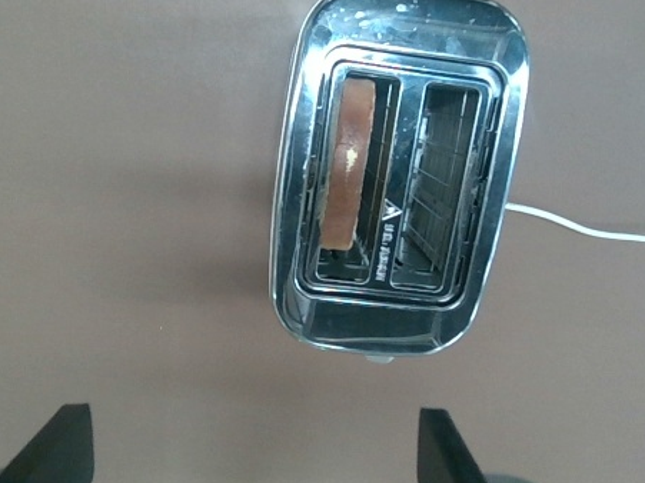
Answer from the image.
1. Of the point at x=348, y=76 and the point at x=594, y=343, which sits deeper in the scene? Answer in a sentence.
My answer is the point at x=594, y=343.
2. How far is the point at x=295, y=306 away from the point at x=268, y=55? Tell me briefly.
~25.4 cm
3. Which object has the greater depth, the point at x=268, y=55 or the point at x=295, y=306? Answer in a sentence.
The point at x=268, y=55 is deeper.
